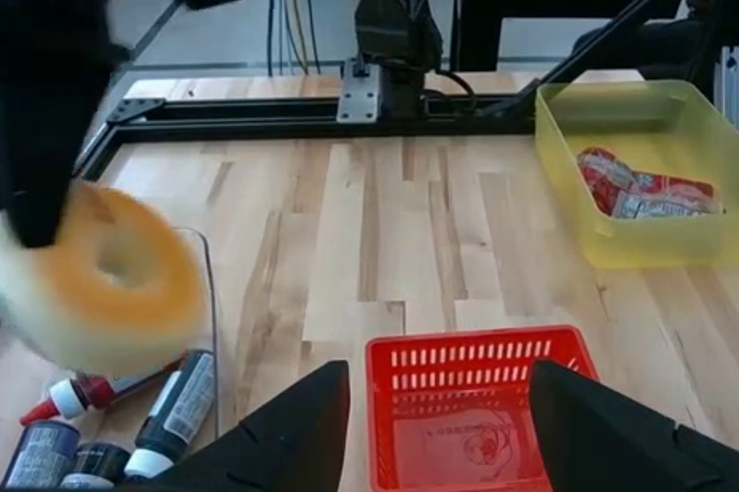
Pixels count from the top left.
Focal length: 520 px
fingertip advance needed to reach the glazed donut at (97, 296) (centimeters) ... 7.5
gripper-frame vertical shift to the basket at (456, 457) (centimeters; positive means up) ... -17.8
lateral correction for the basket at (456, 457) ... right
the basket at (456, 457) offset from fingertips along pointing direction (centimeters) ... 20.1
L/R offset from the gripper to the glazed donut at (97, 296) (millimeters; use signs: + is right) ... -117
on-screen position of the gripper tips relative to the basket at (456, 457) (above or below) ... above
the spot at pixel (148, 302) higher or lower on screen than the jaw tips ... higher
